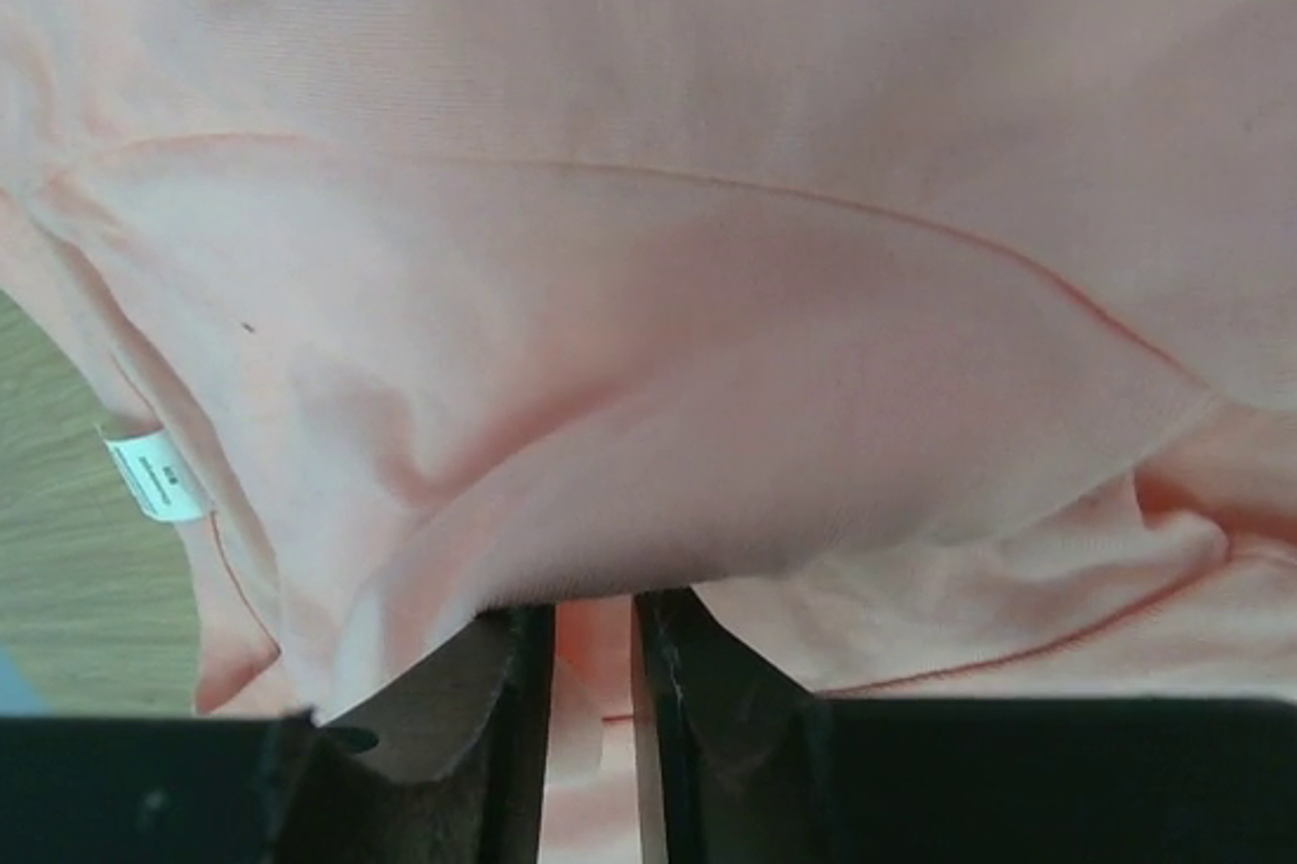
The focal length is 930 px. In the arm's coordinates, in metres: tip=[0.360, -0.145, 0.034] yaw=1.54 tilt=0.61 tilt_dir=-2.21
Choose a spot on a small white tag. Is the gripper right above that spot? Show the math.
Small white tag: pixel (149, 460)
Going straight down, the gripper lands at: (598, 572)
Offset right in the image ~ -0.138 m
Offset up in the image ~ -0.027 m (measured parallel to the ground, though from here the point appears above the landing spot)
Image right, in the arm's axes = (cos(yaw), sin(yaw)) = (cos(1.54), sin(1.54)) = (0.031, 1.000)
Image up, in the arm's axes = (-sin(yaw), cos(yaw)) = (-1.000, 0.031)
Move = offset right * image right + offset up * image up = -0.138 * (0.031, 1.000) + (-0.027) * (-1.000, 0.031) = (0.023, -0.139) m
New position = tip + move = (0.360, -0.145) + (0.023, -0.139) = (0.383, -0.284) m
Length of the move = sqrt(0.023**2 + (-0.139)**2) = 0.141 m
Lined up (within 0.02 m)? 0.141 >= 0.02, so no
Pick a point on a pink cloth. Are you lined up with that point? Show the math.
Pink cloth: pixel (869, 253)
Going straight down, the gripper lands at: (598, 572)
Offset right in the image ~ 0.033 m
Offset up in the image ~ 0.056 m
Image right, in the arm's axes = (cos(yaw), sin(yaw)) = (cos(1.54), sin(1.54)) = (0.031, 1.000)
Image up, in the arm's axes = (-sin(yaw), cos(yaw)) = (-1.000, 0.031)
Move = offset right * image right + offset up * image up = 0.033 * (0.031, 1.000) + 0.056 * (-1.000, 0.031) = (-0.055, 0.035) m
New position = tip + move = (0.360, -0.145) + (-0.055, 0.035) = (0.305, -0.110) m
Length of the move = sqrt((-0.055)**2 + 0.035**2) = 0.065 m
Lined up (within 0.02 m)? 0.065 >= 0.02, so no
